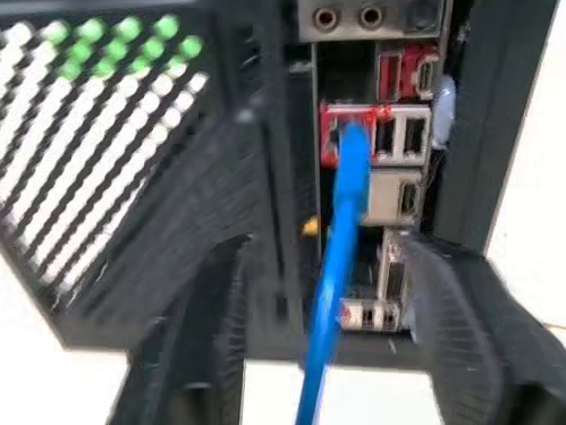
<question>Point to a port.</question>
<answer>[331, 137]</answer>
